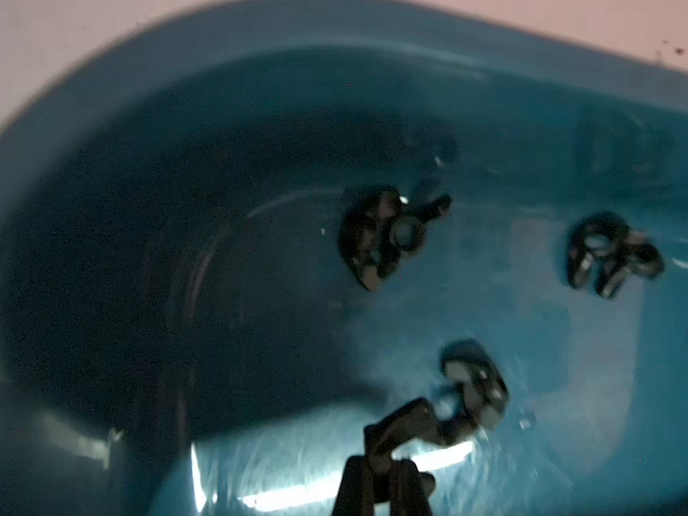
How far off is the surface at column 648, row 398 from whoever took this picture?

About 5.3 inches

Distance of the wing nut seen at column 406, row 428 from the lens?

About 4.6 inches

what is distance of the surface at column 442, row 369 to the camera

About 4.8 inches

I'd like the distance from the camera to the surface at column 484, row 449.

About 5.0 inches

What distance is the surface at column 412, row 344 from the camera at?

About 4.7 inches

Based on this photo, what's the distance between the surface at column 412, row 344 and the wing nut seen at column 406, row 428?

About 0.9 inches

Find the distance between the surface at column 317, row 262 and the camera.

About 4.4 inches

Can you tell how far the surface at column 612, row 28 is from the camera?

About 4.6 inches

